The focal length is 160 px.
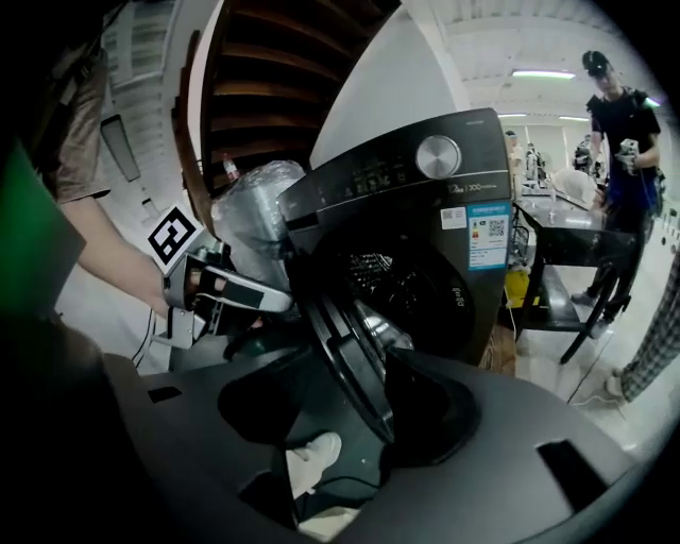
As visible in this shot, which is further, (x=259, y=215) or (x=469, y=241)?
(x=259, y=215)

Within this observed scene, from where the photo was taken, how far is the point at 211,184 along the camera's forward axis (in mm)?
1070

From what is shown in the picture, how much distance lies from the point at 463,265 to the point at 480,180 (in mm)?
142

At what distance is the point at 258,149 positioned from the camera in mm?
1179

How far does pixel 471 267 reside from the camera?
240mm

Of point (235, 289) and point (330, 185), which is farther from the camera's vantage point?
point (330, 185)

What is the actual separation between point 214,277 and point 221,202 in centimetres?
91.7

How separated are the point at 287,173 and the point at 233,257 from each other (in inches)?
26.02

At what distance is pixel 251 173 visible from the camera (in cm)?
65.3

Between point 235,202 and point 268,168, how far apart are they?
24.4cm

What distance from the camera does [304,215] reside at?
16.15 inches

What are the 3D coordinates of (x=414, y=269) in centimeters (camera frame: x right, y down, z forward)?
(13.8, -0.7, 31.7)

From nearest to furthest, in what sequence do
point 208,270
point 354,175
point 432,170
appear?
point 208,270, point 432,170, point 354,175

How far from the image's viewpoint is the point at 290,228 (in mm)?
489

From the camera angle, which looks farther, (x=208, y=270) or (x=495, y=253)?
(x=495, y=253)

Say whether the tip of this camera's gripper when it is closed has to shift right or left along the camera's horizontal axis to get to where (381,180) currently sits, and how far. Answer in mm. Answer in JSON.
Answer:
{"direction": "right", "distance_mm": 65}

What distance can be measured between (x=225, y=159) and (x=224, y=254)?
3.310ft

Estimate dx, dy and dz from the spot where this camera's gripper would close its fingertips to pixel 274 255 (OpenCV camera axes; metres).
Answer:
(-0.376, -0.143, 0.683)

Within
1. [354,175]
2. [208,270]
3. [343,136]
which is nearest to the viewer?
[208,270]

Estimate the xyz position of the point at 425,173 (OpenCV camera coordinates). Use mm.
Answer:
(114, -146, 201)

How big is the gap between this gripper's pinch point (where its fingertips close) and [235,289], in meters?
0.116

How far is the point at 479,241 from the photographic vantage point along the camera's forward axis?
21.3 centimetres

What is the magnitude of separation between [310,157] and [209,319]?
7.471 feet

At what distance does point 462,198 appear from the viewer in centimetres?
19.7

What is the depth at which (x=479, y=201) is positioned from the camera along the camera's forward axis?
186 millimetres

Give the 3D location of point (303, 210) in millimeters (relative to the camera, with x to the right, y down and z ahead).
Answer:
(-120, -166, 405)
